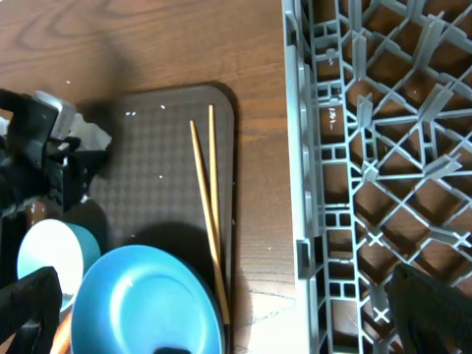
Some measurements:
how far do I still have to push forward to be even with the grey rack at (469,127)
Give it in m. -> Approximately 0.204 meters.
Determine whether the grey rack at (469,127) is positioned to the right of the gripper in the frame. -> Yep.
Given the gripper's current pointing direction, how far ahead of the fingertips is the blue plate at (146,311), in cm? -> Approximately 22.1 centimeters.
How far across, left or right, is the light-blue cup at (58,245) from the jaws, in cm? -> 23.9 centimeters left.
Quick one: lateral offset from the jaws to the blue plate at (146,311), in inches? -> 4.1 inches left.
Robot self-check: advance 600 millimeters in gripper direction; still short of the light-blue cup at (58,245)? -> Nope.
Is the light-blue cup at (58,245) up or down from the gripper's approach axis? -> Down.
